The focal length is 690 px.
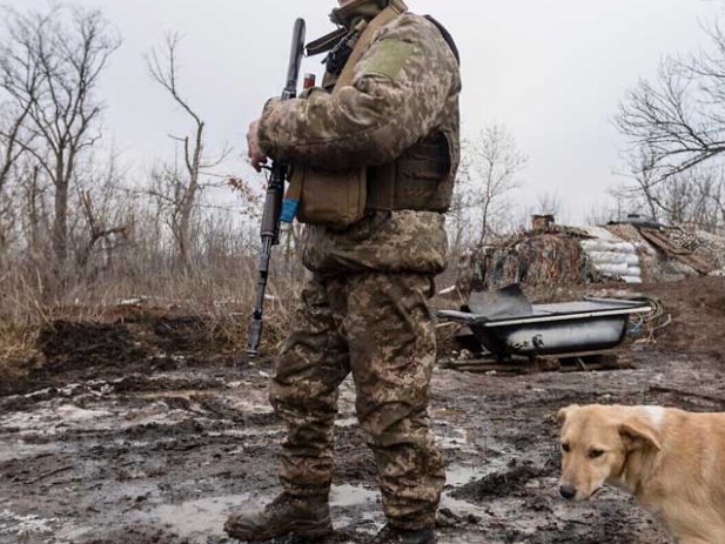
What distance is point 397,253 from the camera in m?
2.65

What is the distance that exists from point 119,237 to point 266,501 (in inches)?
426

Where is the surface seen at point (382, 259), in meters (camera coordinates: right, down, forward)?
(0.08, -0.05, 2.64)

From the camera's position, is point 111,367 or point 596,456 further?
point 111,367

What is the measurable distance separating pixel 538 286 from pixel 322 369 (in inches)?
471

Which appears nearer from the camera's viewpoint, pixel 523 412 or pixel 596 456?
pixel 596 456

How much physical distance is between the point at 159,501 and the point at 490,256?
1256 cm

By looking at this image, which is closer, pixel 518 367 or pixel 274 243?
pixel 274 243

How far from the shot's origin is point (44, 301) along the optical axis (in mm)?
9793

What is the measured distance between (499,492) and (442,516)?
56cm

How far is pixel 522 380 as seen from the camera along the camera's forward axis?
26.2ft

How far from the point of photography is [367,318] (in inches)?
106

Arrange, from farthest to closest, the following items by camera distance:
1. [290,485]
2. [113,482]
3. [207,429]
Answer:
1. [207,429]
2. [113,482]
3. [290,485]

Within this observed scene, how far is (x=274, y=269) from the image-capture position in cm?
1058

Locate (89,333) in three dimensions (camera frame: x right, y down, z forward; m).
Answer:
(-3.50, 0.80, 9.18)

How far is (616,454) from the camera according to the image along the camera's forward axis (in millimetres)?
2415

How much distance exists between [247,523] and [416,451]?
0.91m

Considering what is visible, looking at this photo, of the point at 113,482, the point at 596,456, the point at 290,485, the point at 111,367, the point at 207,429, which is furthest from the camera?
the point at 111,367

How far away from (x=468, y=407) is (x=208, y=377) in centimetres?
298

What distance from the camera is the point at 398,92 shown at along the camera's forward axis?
96.3 inches

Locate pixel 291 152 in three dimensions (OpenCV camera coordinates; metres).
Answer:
(-0.25, -0.43, 2.55)

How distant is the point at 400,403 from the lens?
2674 millimetres

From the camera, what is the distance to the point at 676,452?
2395 millimetres
